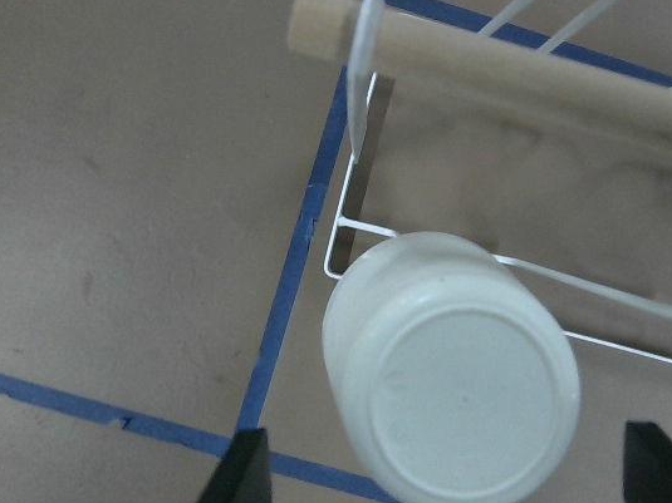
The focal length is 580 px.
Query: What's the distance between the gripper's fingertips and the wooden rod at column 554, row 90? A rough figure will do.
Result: About 10 centimetres.
